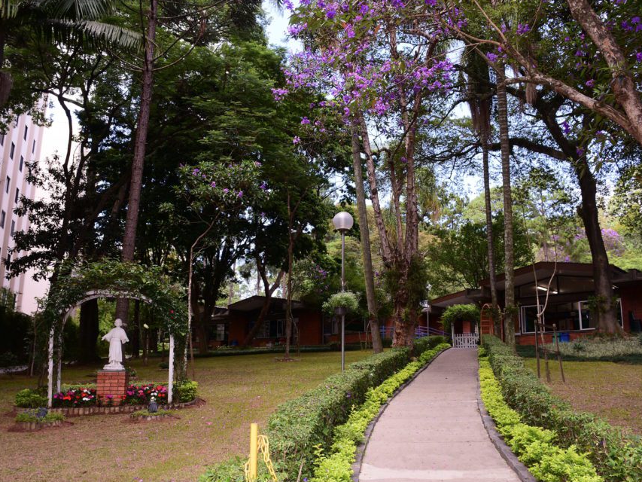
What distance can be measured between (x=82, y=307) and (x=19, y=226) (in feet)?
73.0

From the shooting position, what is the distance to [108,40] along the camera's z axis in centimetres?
1475

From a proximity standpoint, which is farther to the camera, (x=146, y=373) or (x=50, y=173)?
(x=50, y=173)

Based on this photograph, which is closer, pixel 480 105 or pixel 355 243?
pixel 480 105

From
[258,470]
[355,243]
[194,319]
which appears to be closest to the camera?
[258,470]

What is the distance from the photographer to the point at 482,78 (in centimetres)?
2199

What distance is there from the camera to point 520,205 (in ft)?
81.3

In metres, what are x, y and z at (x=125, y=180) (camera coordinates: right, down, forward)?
(-7.44, -2.31, 20.43)

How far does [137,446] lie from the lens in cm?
823

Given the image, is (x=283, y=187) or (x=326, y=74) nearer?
(x=326, y=74)

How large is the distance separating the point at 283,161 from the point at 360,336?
55.4 feet

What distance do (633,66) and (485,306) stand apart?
20.2m

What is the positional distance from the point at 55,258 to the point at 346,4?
18.1 meters

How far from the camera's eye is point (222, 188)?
15.8 m

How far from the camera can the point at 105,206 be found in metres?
21.8

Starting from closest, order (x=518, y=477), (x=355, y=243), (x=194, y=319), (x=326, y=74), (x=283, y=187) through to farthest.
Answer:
(x=518, y=477) → (x=326, y=74) → (x=283, y=187) → (x=194, y=319) → (x=355, y=243)

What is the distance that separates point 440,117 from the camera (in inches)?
892

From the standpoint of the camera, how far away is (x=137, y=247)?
22.7 metres

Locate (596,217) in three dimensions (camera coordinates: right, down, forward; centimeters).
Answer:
(1136, -98, 2158)

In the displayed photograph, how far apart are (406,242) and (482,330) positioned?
13681mm

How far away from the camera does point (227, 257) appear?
2628 centimetres

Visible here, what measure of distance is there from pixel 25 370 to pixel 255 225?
1078 cm

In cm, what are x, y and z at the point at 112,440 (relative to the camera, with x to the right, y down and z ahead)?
(-337, 322, 869)
